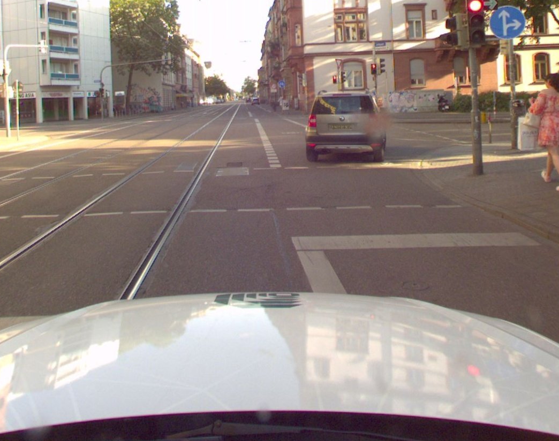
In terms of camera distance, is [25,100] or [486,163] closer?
[486,163]

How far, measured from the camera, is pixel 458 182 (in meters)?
9.13

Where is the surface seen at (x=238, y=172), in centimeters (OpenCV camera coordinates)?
(-86, -100, 1076)

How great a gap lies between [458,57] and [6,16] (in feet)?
143

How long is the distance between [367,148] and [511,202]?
4.42 m

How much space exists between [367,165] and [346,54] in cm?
3158

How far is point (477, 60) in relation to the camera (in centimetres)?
4143

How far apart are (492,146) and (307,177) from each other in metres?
6.97

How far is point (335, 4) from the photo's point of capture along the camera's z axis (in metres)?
39.7

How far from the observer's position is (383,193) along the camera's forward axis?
844 cm

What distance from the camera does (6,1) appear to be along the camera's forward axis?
158ft

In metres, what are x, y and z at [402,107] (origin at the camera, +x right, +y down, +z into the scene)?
(8.96, -8.18, 37.44)

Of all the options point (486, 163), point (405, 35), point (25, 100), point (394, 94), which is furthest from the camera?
point (25, 100)

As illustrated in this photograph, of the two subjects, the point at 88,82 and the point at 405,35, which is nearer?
the point at 405,35

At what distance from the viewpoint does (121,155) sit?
594 inches

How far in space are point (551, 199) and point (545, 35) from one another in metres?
41.1

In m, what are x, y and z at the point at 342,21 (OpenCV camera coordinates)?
(5.20, -15.90, 40.26)

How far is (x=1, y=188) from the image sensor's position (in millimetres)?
9813

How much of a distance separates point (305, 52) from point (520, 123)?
3572 cm

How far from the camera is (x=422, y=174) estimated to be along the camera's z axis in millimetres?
10279

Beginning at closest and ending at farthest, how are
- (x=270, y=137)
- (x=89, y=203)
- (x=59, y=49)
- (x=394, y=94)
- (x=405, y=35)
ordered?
(x=89, y=203), (x=270, y=137), (x=394, y=94), (x=405, y=35), (x=59, y=49)

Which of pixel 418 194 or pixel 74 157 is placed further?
pixel 74 157

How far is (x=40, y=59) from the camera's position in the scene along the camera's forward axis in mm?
48315
